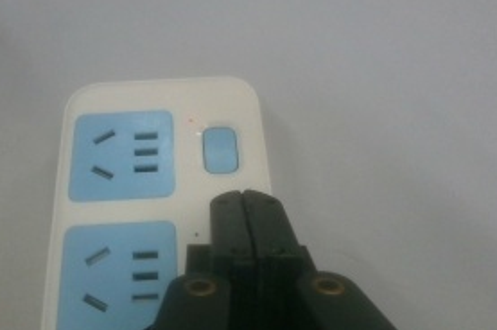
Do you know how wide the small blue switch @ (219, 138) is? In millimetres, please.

12 millimetres

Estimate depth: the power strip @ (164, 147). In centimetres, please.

13.2 centimetres

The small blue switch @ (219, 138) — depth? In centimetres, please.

13.4 centimetres

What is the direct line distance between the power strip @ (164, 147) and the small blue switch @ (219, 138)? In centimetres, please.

1.9 centimetres

